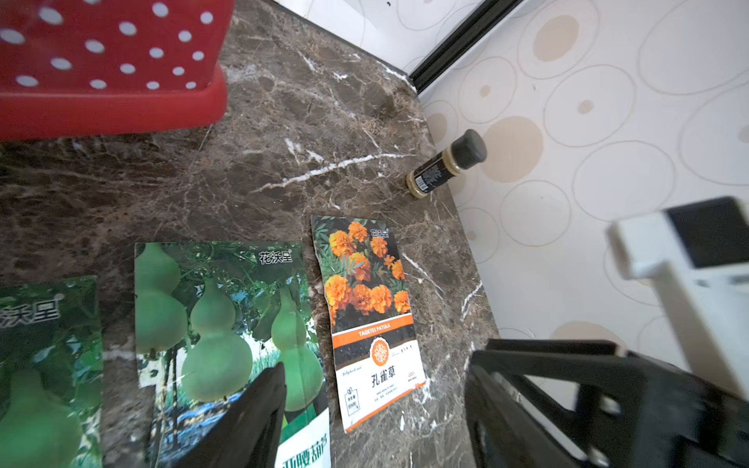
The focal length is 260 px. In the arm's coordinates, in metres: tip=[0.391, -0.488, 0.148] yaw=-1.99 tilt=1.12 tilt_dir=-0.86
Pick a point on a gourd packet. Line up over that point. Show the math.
Gourd packet: pixel (226, 325)
Where the gripper would land: (248, 381)
Offset right in the image ≈ -0.023 m
Offset up in the image ≈ 0.031 m
Image right, in the arm's axes = (cos(yaw), sin(yaw)) = (cos(-1.99), sin(-1.99)) = (-0.407, -0.913)
Image up, in the arm's axes = (-sin(yaw), cos(yaw)) = (0.913, -0.407)
Move = offset right · image right + offset up · image up = -0.023 · (-0.407, -0.913) + 0.031 · (0.913, -0.407) = (0.038, 0.008) m
Goal = tip + move = (0.391, -0.488) + (0.038, 0.008) = (0.429, -0.480) m
Distance to move = √(0.038² + 0.008²) = 0.039 m
Lined up to begin with (within 0.02 m)? 0.039 ≥ 0.02, so no
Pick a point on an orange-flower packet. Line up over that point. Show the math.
Orange-flower packet: pixel (366, 308)
Where the gripper would land: (248, 381)
Offset right in the image ≈ 0.102 m
Offset up in the image ≈ 0.061 m
Image right, in the arm's axes = (cos(yaw), sin(yaw)) = (cos(-1.99), sin(-1.99)) = (-0.407, -0.913)
Image up, in the arm's axes = (-sin(yaw), cos(yaw)) = (0.913, -0.407)
Move = offset right · image right + offset up · image up = 0.102 · (-0.407, -0.913) + 0.061 · (0.913, -0.407) = (0.014, -0.118) m
Goal = tip + move = (0.391, -0.488) + (0.014, -0.118) = (0.405, -0.606) m
Distance to move = √(0.014² + (-0.118)²) = 0.119 m
Lined up to begin with (within 0.02 m)? 0.119 ≥ 0.02, so no
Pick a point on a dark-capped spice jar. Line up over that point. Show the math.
Dark-capped spice jar: pixel (445, 164)
Where the gripper would land: (248, 381)
Offset right in the image ≈ 0.170 m
Offset up in the image ≈ 0.226 m
Image right, in the arm's axes = (cos(yaw), sin(yaw)) = (cos(-1.99), sin(-1.99)) = (-0.407, -0.913)
Image up, in the arm's axes = (-sin(yaw), cos(yaw)) = (0.913, -0.407)
Move = offset right · image right + offset up · image up = 0.170 · (-0.407, -0.913) + 0.226 · (0.913, -0.407) = (0.137, -0.247) m
Goal = tip + move = (0.391, -0.488) + (0.137, -0.247) = (0.528, -0.735) m
Distance to move = √(0.137² + (-0.247)²) = 0.282 m
Lined up to begin with (within 0.02 m)? 0.282 ≥ 0.02, so no
